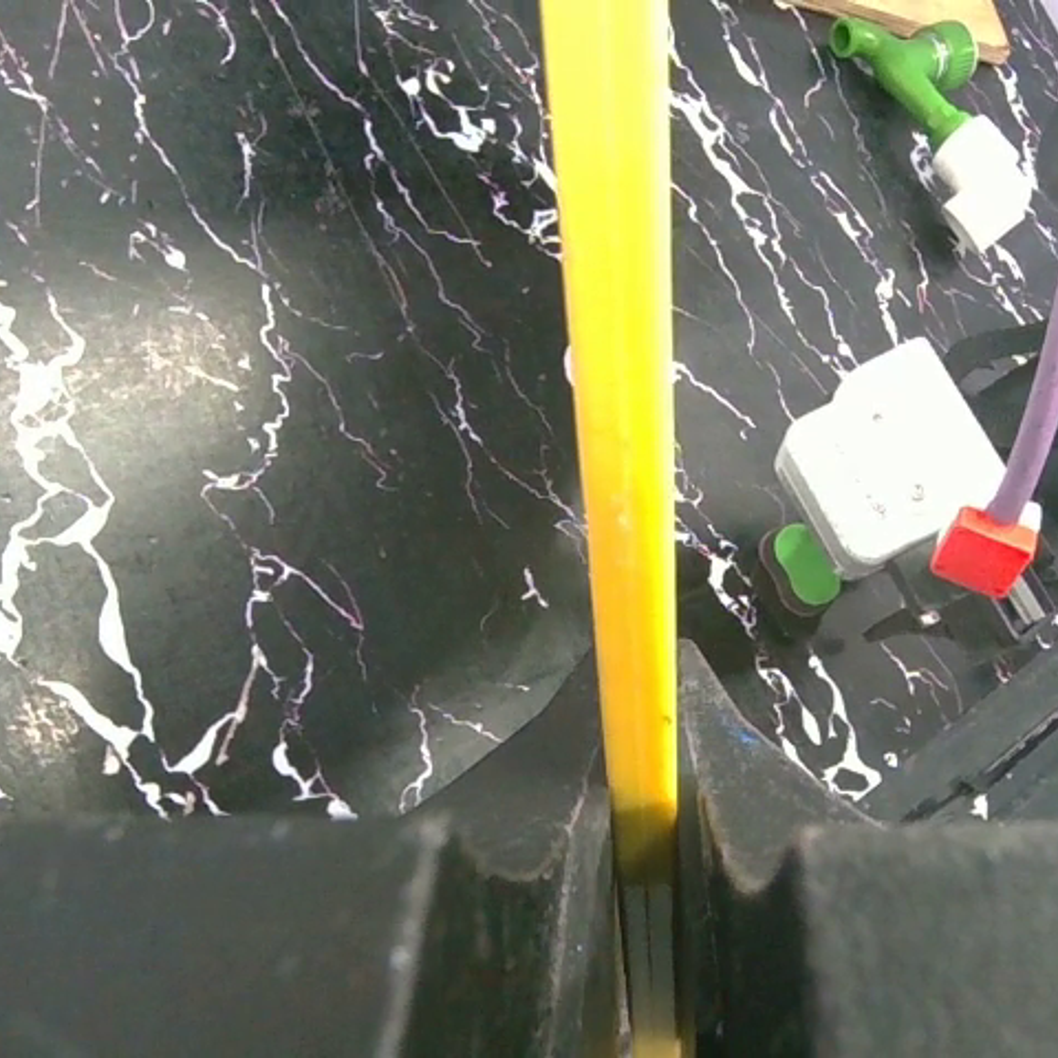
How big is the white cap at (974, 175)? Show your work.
True span ≈ 6.1 cm
Endpoints: (949, 137), (1011, 230)
Span in pixels = sqrt((1011 - 949)^2 + (230 - 137)^2) = 112 px
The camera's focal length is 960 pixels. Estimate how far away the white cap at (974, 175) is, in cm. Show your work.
Depth = focal length * true span / span in pixels = 960 * 6.1 / 112 = 52.3 cm
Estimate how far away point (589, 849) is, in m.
0.076
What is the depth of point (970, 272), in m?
0.542
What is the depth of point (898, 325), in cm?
49.4
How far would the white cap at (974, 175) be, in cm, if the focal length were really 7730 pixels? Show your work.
Depth = focal length * true span / span in pixels = 7730 * 6.1 / 112 = 421.0 cm
